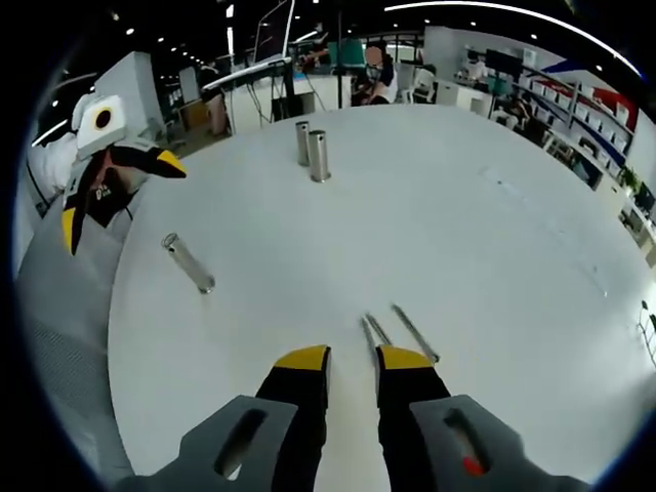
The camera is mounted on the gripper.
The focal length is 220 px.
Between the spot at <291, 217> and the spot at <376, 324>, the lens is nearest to the spot at <376, 324>.
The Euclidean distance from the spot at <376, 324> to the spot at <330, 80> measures 2133 mm.
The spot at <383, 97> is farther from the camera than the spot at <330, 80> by 257 mm.
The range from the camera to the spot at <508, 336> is 124 mm.
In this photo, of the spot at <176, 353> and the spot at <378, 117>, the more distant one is the spot at <378, 117>.
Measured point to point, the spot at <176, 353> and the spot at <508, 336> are 268 mm apart.
